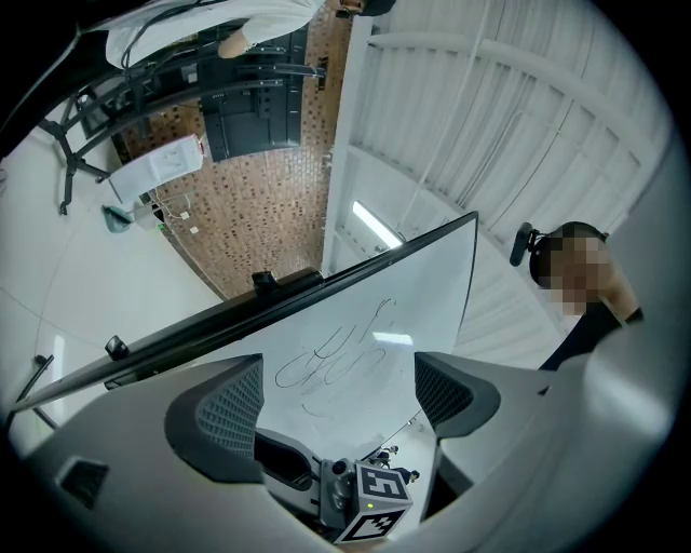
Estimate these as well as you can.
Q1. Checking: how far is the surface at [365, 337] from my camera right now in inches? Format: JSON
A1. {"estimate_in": 10.2}

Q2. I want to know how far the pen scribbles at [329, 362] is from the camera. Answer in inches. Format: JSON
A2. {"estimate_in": 9.1}

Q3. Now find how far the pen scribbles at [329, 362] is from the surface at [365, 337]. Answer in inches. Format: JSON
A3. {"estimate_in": 2.8}

